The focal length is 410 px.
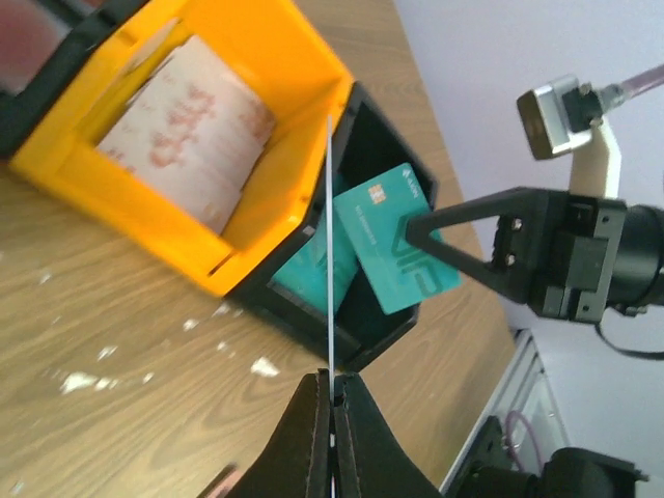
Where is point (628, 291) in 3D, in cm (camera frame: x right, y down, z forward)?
(16.3, 2.1, 22.0)

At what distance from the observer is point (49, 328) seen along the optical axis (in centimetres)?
19.8

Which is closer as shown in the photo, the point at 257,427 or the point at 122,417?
the point at 122,417

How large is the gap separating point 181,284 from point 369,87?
329 millimetres

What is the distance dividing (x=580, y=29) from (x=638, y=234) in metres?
0.400

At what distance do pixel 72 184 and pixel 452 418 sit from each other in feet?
1.377

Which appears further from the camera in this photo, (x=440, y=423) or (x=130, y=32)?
(x=440, y=423)

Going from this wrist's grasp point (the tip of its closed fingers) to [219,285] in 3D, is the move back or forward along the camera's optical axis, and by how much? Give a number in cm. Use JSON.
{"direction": "forward", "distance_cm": 13.7}

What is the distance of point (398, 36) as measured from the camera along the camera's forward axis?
551 millimetres

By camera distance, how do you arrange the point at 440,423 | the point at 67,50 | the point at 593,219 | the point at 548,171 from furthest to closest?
the point at 548,171 → the point at 440,423 → the point at 593,219 → the point at 67,50

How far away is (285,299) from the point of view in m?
0.252

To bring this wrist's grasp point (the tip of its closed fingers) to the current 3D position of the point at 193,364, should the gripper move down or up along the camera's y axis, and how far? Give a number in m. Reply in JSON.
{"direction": "down", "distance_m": 0.034}

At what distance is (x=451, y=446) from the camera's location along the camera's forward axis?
0.431 meters

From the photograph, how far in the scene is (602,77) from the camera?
19.19 inches

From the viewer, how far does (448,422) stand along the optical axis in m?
0.436

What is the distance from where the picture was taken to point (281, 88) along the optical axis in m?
0.309

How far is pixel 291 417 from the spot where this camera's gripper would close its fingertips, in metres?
0.026

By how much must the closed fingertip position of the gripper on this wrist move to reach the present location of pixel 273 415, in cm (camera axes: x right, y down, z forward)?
(-4.0, 7.8, 18.5)

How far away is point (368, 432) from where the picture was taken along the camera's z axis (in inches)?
2.56

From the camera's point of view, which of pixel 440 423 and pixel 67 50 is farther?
pixel 440 423

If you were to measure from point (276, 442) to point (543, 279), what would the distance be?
0.200 metres

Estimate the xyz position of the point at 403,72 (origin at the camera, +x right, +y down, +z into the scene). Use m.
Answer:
(0.096, -0.239, 0.534)

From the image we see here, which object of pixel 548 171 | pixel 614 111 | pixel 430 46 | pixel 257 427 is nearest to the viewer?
pixel 257 427

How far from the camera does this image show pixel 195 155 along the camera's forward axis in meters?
0.265

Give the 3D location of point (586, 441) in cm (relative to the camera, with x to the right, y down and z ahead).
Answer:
(42.0, 30.9, 66.0)

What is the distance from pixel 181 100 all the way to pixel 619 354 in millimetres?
660

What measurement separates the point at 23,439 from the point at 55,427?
12 millimetres
